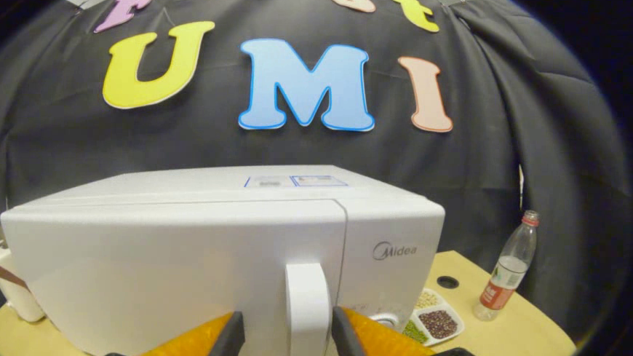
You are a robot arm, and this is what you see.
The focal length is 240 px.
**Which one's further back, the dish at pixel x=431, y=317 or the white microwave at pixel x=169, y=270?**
The dish

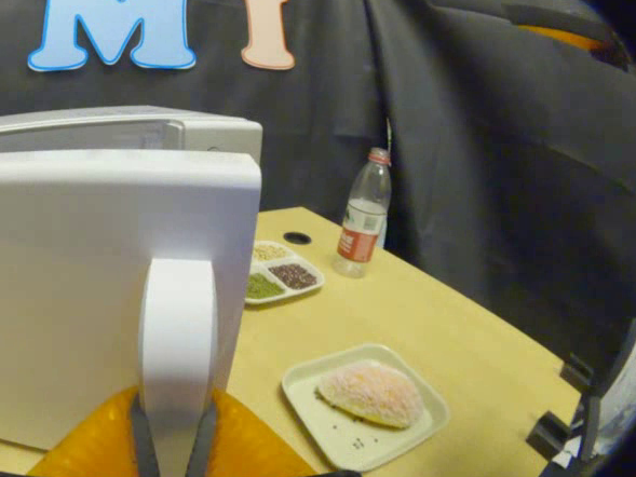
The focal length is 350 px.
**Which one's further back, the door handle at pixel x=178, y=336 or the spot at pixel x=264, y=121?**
The spot at pixel x=264, y=121

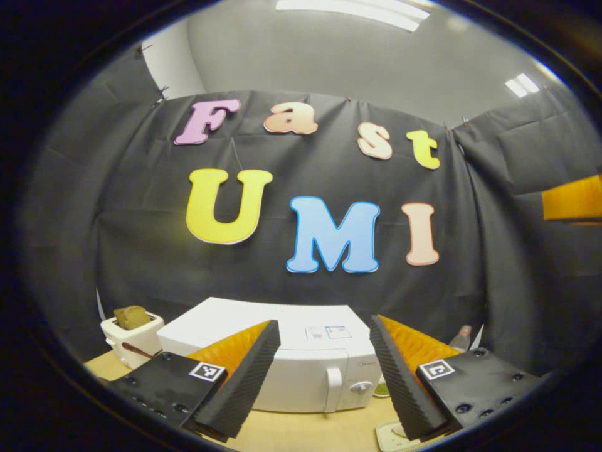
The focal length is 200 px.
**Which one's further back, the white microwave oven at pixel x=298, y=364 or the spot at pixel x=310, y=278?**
The spot at pixel x=310, y=278

